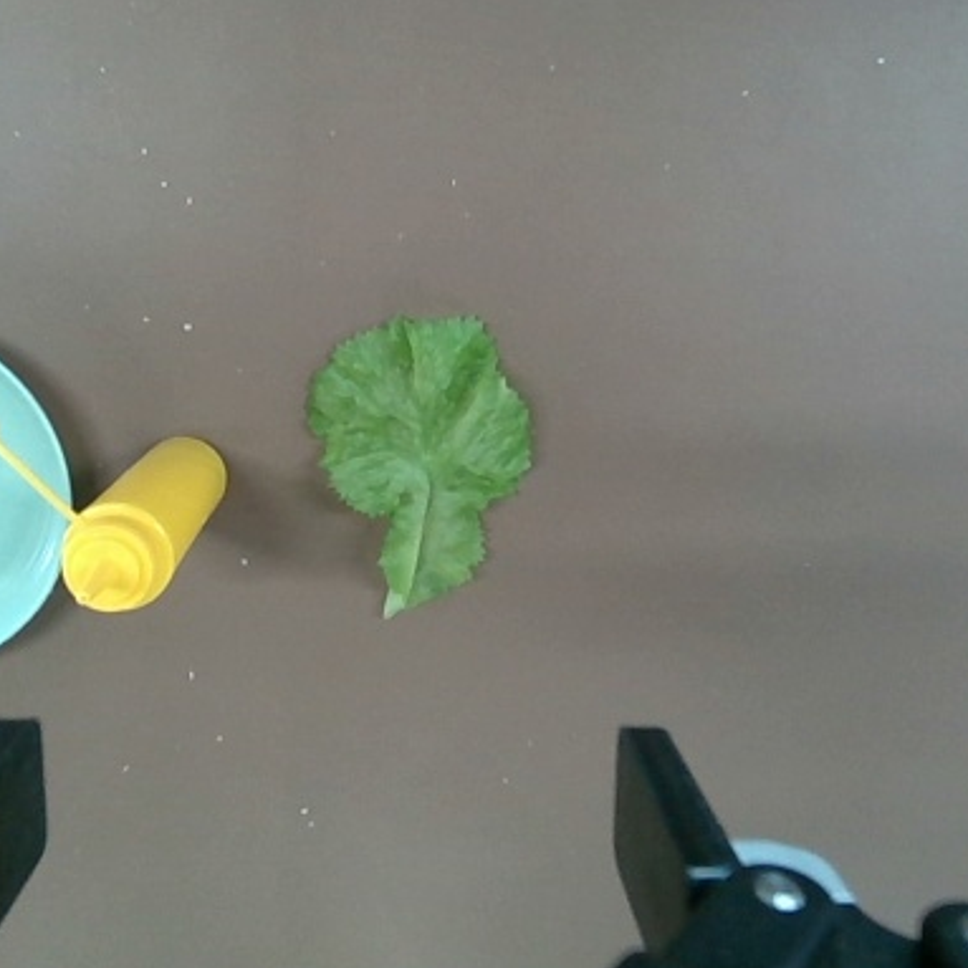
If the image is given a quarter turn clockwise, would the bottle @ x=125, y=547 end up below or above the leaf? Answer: above
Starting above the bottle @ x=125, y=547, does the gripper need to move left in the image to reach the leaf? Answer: no
